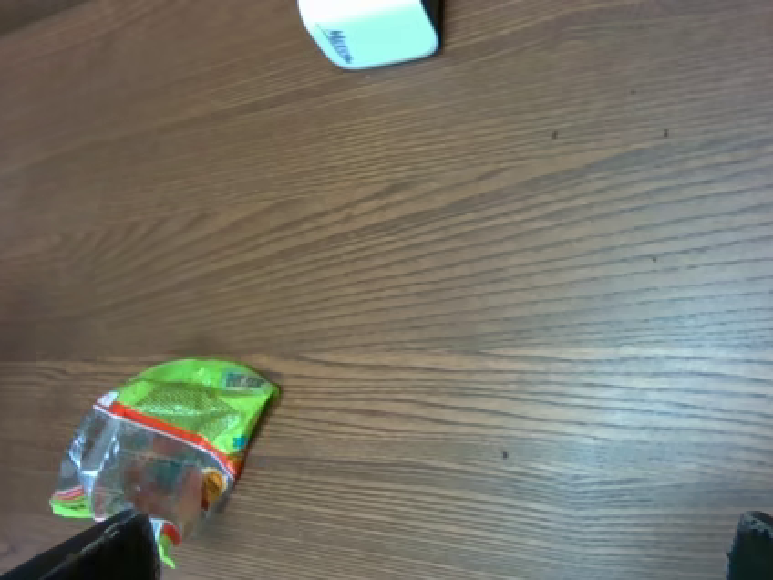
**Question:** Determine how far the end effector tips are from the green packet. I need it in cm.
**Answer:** 36.2 centimetres

